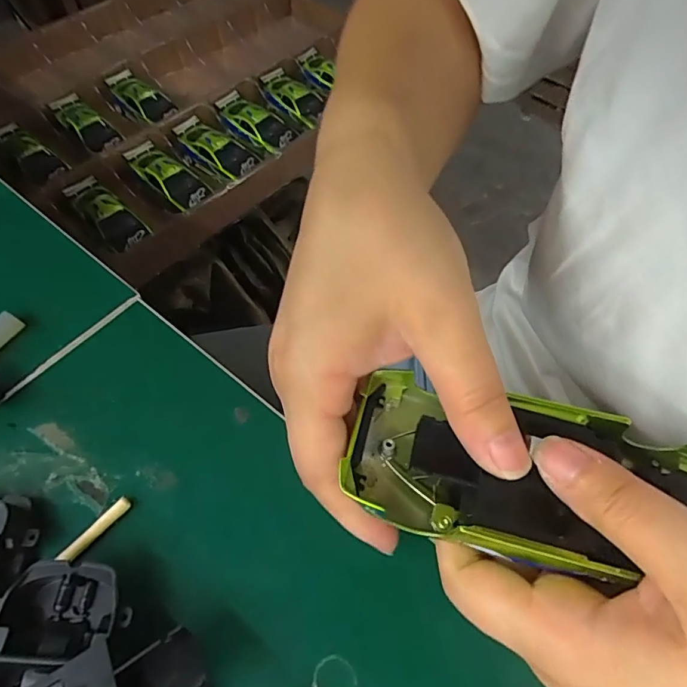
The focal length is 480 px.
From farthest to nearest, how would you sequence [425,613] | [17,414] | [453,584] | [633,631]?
[17,414], [425,613], [453,584], [633,631]

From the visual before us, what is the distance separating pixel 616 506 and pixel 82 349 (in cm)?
22.9

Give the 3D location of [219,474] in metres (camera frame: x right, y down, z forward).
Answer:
(-0.053, 0.056, 0.205)

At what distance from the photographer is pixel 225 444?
0.211m

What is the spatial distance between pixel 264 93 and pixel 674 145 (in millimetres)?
611

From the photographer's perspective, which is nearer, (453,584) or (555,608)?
(555,608)

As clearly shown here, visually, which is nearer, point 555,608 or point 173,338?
point 555,608

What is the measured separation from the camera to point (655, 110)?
7.17 inches

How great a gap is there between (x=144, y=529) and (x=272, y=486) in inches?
2.09

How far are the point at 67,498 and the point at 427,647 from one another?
15.3 centimetres

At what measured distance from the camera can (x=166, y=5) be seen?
782mm

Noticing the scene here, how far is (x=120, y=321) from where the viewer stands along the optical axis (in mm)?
240

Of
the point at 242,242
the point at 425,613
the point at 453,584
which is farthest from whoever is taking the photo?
the point at 242,242

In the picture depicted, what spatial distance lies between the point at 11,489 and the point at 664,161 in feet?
0.952

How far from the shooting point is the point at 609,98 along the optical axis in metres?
0.195

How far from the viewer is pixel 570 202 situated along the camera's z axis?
21.7 centimetres

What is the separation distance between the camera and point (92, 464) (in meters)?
0.204

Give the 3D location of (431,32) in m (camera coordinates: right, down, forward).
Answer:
(0.044, -0.154, 0.237)

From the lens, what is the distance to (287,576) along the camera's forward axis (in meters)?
0.186

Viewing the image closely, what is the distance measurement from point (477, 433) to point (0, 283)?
0.797ft

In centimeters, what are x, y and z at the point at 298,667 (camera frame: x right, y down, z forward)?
(-1.6, 11.6, 17.2)

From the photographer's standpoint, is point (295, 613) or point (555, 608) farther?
point (295, 613)

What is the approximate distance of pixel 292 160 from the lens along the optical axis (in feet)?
1.965
